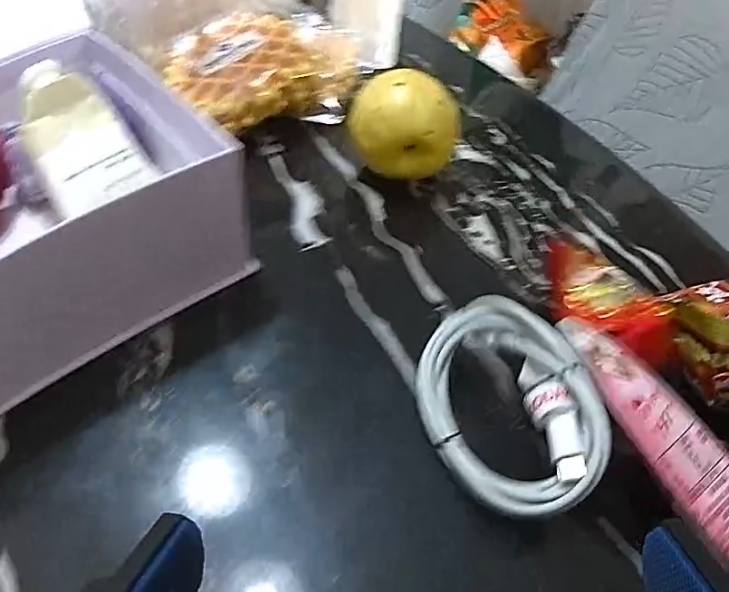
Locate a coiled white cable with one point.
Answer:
(516, 417)

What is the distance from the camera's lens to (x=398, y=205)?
26.6 centimetres

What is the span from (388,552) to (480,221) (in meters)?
0.165

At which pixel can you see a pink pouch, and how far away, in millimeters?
(684, 456), 146 millimeters

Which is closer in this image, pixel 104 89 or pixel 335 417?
pixel 335 417

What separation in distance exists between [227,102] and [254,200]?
63 millimetres

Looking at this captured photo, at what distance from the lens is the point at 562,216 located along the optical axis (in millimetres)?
270

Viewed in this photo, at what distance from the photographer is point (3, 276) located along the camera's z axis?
14.9 centimetres

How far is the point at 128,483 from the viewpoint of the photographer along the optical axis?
6.23 inches

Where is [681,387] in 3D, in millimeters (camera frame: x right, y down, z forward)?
(127, 34, 195)

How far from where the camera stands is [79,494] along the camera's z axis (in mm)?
154

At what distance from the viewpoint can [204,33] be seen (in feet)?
0.987

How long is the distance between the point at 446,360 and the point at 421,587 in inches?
3.02

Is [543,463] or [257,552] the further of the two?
[543,463]

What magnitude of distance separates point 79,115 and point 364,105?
0.140m

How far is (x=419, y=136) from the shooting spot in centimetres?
24.7

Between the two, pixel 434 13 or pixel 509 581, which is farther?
pixel 434 13

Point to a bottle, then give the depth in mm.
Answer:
(83, 158), 235 mm

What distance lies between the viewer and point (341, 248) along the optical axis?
24.1 cm

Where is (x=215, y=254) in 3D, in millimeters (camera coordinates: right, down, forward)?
(-57, -17, 209)
